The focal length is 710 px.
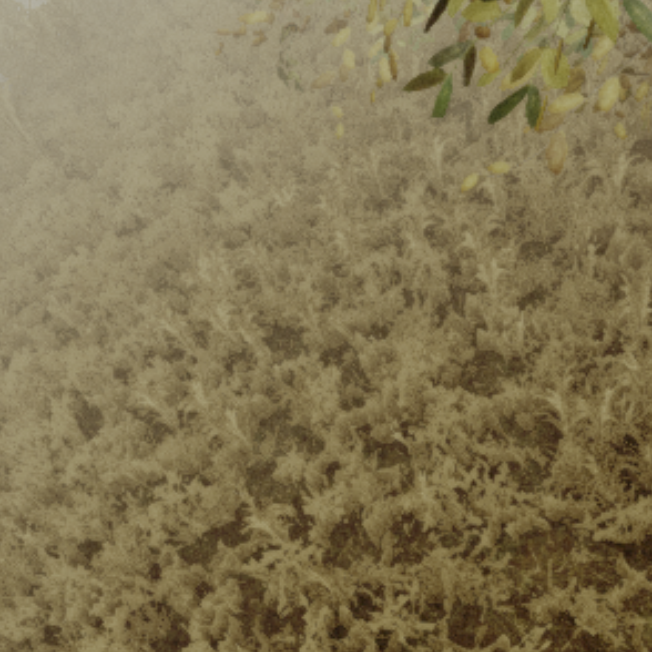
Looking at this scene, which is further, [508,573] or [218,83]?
[218,83]

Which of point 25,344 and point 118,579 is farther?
point 25,344

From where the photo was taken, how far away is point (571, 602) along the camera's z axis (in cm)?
470

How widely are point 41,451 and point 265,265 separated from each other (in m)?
3.14

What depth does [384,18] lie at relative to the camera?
5949mm

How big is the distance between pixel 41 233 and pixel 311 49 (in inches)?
184

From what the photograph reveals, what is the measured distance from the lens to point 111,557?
18.7ft

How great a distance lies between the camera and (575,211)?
6.80 m

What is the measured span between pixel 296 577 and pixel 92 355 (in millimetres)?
3554

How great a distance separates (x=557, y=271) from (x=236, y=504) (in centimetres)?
360

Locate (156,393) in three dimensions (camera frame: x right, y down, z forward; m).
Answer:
(-1.68, 0.68, 6.76)

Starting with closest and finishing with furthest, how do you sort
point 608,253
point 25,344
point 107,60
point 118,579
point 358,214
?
1. point 118,579
2. point 608,253
3. point 358,214
4. point 25,344
5. point 107,60

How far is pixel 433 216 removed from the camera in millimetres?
7758

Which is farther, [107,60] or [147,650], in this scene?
[107,60]

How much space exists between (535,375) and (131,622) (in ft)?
12.3

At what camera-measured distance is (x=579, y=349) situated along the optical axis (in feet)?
20.3

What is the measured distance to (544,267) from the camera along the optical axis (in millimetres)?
6728

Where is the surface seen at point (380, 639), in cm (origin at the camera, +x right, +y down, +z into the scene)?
(39, 236, 520)

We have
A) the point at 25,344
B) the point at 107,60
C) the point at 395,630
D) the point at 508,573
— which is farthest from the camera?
the point at 107,60

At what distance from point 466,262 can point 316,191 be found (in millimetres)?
2408

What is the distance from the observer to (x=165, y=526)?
633 cm

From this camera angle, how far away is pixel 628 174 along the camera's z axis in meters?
6.72

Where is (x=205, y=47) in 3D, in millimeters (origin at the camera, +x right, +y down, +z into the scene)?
(-1977, -4350, 11508)
